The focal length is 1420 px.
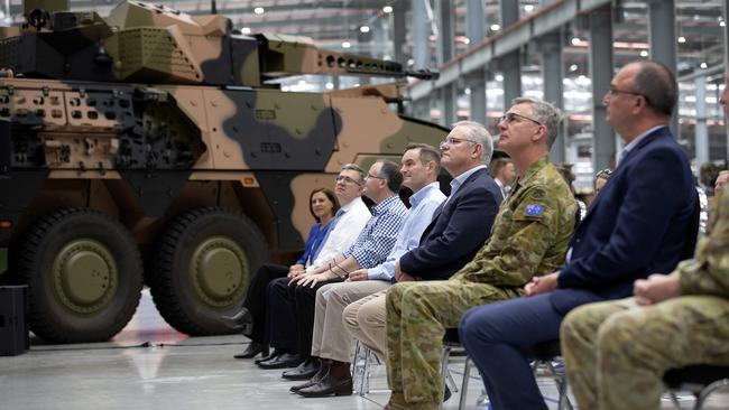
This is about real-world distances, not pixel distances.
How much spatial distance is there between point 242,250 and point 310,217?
836 millimetres

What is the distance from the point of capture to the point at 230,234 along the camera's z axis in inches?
499

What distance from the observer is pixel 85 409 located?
7539 millimetres

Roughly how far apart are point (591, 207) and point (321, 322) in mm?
3177

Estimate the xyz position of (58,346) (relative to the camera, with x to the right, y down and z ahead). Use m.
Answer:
(-2.51, 1.16, 11.69)

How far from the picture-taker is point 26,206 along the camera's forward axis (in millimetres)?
11445

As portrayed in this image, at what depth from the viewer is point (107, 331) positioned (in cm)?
1196

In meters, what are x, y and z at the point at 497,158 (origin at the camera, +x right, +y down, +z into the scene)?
(1.27, -0.45, 13.64)

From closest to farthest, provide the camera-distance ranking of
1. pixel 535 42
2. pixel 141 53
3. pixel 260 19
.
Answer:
pixel 141 53, pixel 535 42, pixel 260 19

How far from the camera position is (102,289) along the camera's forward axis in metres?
11.9

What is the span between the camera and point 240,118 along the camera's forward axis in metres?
13.0

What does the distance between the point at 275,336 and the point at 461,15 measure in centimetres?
1818

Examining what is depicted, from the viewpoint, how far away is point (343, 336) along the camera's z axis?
24.8 feet

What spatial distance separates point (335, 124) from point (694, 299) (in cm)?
981

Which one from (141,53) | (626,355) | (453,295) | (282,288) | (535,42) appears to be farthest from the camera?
(535,42)

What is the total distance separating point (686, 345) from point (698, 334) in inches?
2.0

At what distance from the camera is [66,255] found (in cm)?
1169

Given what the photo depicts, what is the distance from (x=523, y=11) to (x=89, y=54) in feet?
37.0

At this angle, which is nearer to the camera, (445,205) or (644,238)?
(644,238)

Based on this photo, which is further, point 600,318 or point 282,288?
point 282,288

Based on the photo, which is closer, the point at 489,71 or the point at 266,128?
the point at 266,128

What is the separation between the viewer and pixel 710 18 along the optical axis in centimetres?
1638

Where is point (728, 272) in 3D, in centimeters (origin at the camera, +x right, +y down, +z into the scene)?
(98, 18, 386)
